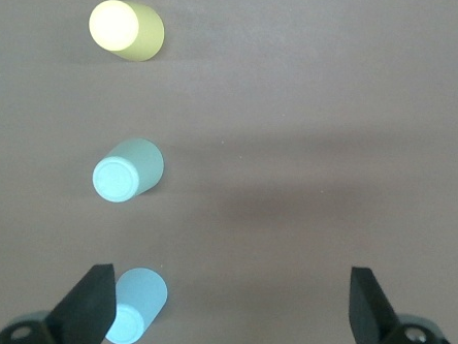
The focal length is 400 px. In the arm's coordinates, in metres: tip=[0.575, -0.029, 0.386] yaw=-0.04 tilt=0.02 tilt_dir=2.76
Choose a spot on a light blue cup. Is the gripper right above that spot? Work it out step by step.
Light blue cup: at (131, 169)
Spot straight below the gripper: (257, 142)
Gap right in the picture ~ -0.147 m
Gap up in the picture ~ -0.019 m
Picture right, in the arm's axes = (cos(yaw), sin(yaw)) = (cos(-0.04), sin(-0.04)) = (0.999, -0.040)
Picture up, in the arm's axes = (-sin(yaw), cos(yaw)) = (0.040, 0.999)
Move = gap right * picture right + gap up * picture up = -0.147 * (0.999, -0.040) + (-0.019) * (0.040, 0.999) = (-0.148, -0.013) m
Target = tip + move = (0.575, -0.029) + (-0.148, -0.013) = (0.427, -0.042) m
Length of the move = sqrt((-0.148)**2 + (-0.013)**2) = 0.149 m
Lined up (within 0.02 m)? 0.149 >= 0.02, so no
